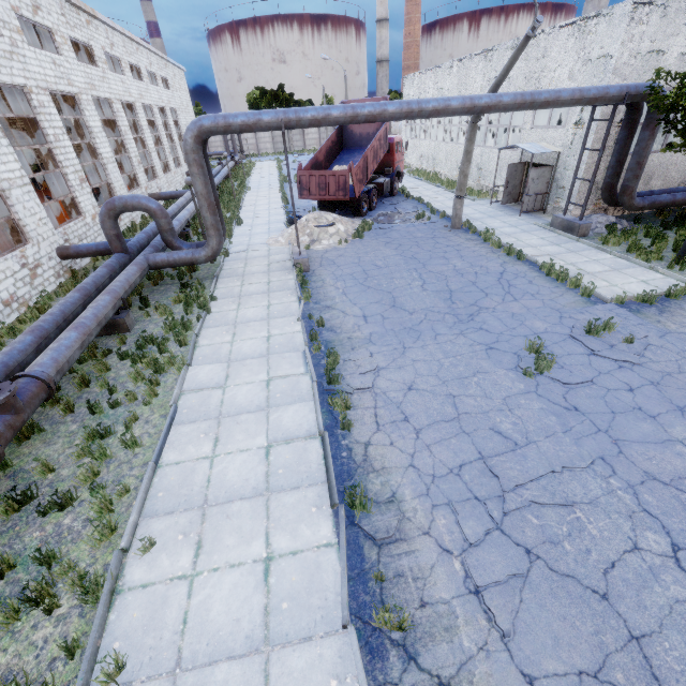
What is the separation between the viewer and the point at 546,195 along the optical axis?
719 inches

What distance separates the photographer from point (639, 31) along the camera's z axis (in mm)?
13250

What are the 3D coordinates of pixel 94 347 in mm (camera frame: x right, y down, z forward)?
(-6997, 136, 9672)

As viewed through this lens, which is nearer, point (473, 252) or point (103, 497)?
point (103, 497)

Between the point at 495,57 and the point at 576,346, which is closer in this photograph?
the point at 576,346

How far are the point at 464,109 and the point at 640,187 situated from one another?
11542 millimetres

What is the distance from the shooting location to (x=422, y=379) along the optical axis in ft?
25.4

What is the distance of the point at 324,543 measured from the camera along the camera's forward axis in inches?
193

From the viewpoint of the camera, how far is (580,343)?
27.9 feet

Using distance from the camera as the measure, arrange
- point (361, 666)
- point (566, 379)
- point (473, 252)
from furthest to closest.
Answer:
point (473, 252)
point (566, 379)
point (361, 666)

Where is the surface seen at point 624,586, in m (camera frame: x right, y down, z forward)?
(3.48, 3.02, 4.24)

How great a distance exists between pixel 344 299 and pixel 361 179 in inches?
404

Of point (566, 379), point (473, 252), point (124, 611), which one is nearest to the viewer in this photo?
point (124, 611)

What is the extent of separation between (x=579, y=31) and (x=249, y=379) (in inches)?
800

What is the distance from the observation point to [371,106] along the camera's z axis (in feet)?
36.7

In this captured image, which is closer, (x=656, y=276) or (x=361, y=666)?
(x=361, y=666)

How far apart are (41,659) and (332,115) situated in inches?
532

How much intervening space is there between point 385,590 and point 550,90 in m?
15.6

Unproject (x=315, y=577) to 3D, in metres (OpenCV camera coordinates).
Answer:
(-0.36, 3.11, 4.55)

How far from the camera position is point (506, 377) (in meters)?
7.61

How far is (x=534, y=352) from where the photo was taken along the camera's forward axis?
8250 mm

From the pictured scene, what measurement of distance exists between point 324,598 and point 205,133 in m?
12.5

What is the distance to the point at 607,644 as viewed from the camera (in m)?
3.80
